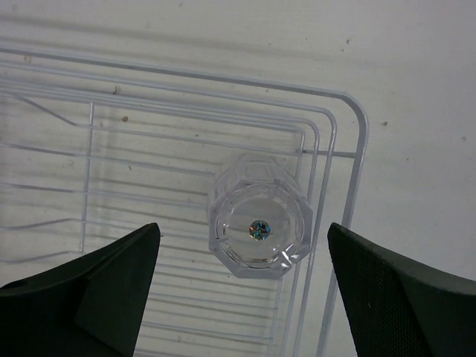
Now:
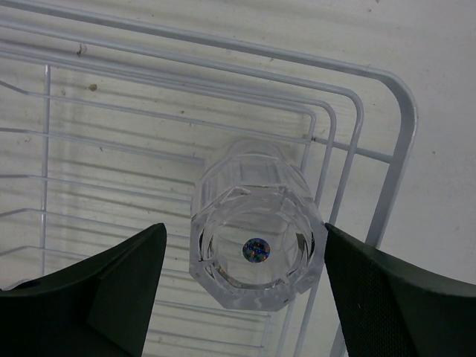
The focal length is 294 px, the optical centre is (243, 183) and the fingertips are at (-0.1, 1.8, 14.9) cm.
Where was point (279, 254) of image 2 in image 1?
[278, 233]
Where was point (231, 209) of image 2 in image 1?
[238, 197]
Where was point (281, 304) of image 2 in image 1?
[282, 272]
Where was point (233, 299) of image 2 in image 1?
[245, 271]
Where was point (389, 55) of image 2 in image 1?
[360, 82]
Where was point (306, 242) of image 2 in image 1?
[297, 221]
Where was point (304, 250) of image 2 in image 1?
[297, 228]
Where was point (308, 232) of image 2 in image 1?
[298, 213]
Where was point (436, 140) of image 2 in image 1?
[407, 148]
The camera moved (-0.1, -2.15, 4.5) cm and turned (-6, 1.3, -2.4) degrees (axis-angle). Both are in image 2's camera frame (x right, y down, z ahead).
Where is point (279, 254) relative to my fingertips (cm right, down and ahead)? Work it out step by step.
In image 1: (278, 233)
Lens distortion: small
Corrected for the turn = (278, 233) rotated by (6, -1.3, 2.4) degrees = (269, 203)
Parallax in y = 203 - 254 = -51 px
Pixels from centre = 203 - 183 = 20 px
Depth = (focal length · move down - pixels from centre · move ahead) / parallax = (294 · (-2.15) - 20 · 4.5) / (-51) = (-632.1 - 90) / (-51) = -722.1 / (-51) = 14.2 cm
Right of the camera = (x - centre x) · depth / focal length = (279 - 243) · 14.2 / 294 = 1.7 cm
Down from the camera = (y - centre y) · depth / focal length = (254 - 183) · 14.2 / 294 = 3.4 cm
From the fingertips = (right, down, depth) - fingertips = (1.7, 3.4, 14.2) - (-0.1, 1.8, 14.9) = (1.8, 1.6, -0.7) cm
Between the fingers? yes
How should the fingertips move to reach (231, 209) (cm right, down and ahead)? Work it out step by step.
In image 1: (238, 197)
Lens distortion: small
Corrected for the turn = (238, 197) rotated by (6, -1.3, 2.4) degrees = (231, 166)
Parallax in y = 166 - 209 = -43 px
Pixels from centre = 166 - 183 = -17 px
Depth = (focal length · move down - pixels from centre · move ahead) / parallax = (294 · (-2.15) - (-17) · 4.5) / (-43) = (-632.1 - (-76.5)) / (-43) = -555.6 / (-43) = 12.9 cm
Right of the camera = (x - centre x) · depth / focal length = (231 - 243) · 12.9 / 294 = -0.5 cm
Down from the camera = (y - centre y) · depth / focal length = (209 - 183) · 12.9 / 294 = 1.1 cm
From the fingertips = (right, down, depth) - fingertips = (-0.5, 1.1, 12.9) - (-0.1, 1.8, 14.9) = (-0.4, -0.7, -2.0) cm
Between the fingers? no
